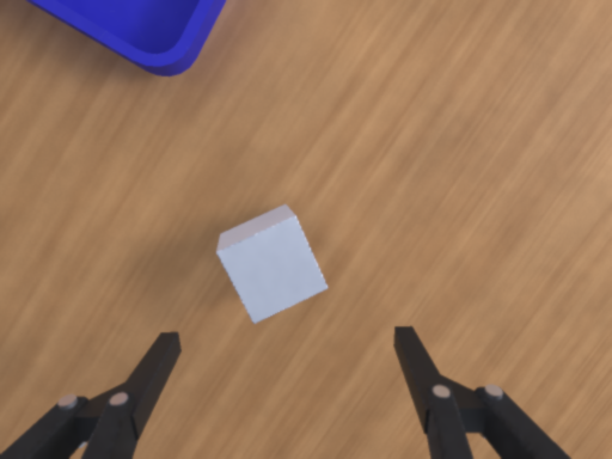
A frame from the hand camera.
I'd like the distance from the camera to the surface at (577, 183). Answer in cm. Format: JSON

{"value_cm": 21.6}

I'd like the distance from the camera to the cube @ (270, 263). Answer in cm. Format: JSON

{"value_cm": 15.8}

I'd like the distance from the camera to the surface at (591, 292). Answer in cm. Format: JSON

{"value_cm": 23.3}

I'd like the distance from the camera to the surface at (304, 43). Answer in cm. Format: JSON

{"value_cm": 17.6}

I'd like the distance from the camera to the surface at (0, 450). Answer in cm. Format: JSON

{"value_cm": 19.1}

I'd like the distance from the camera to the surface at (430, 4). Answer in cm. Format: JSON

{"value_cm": 18.2}

